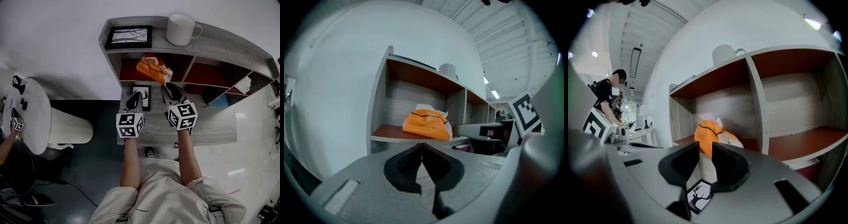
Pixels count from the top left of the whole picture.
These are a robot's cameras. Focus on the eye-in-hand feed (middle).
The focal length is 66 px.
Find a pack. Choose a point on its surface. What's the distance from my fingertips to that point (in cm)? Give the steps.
Where the fingertips would meet: pixel (427, 141), depth: about 11.0 cm
Pack: pixel (426, 125), depth: about 19.8 cm
Ahead = object depth - fingertip depth = 19.8 - 11.0 = 8.8 cm
Right of the fingertips: about 0.1 cm
Down from the fingertips: about -1.1 cm
Straight-line distance = sqrt(ahead^2 + right^2 + down^2) = sqrt(8.8^2 + 0.1^2 + (-1.1)^2) = 8.9 cm
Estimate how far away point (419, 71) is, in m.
0.189
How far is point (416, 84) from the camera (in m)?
0.300
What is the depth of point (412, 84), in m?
0.296
